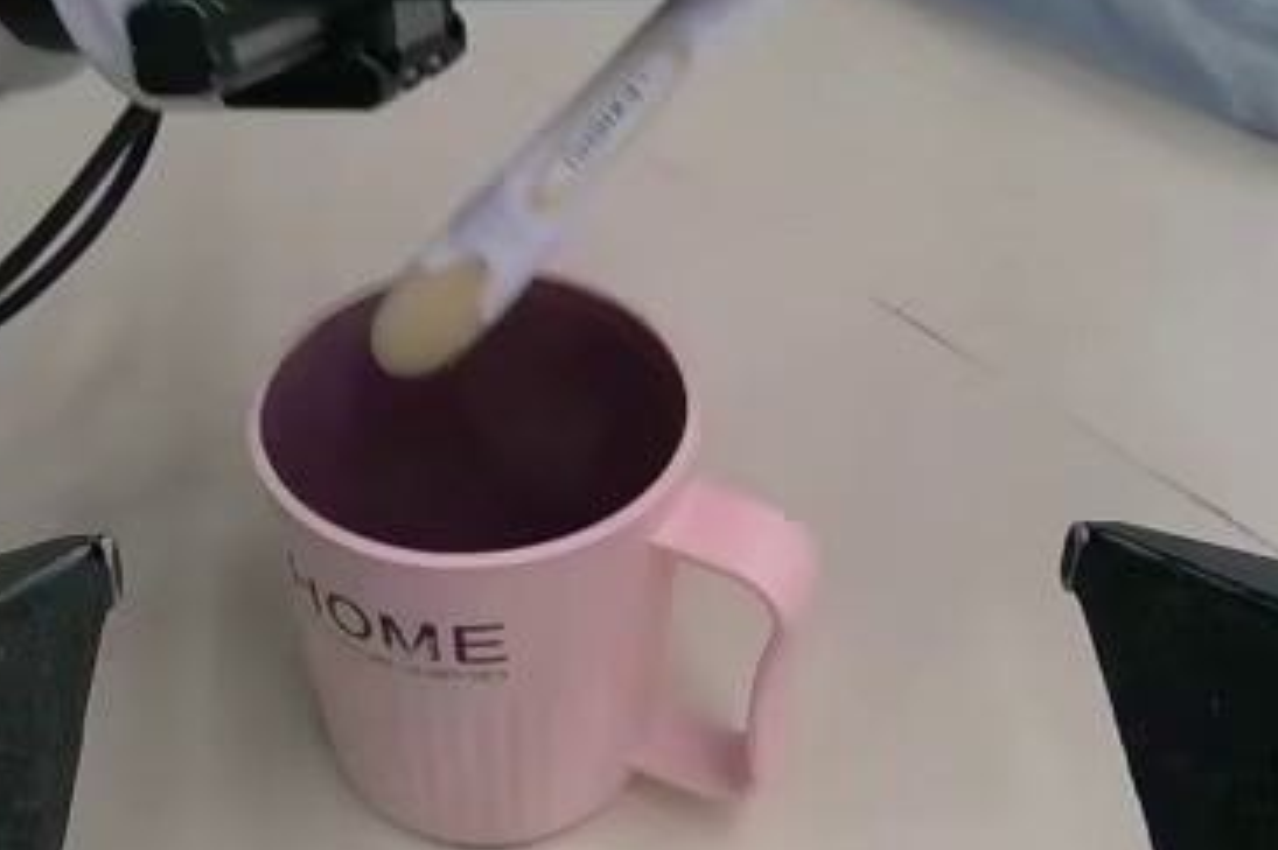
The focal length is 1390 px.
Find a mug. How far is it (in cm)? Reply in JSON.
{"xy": [509, 711], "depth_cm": 25.2}
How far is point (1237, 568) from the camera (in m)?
0.086
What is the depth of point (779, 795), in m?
0.300
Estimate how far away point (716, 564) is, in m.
0.237
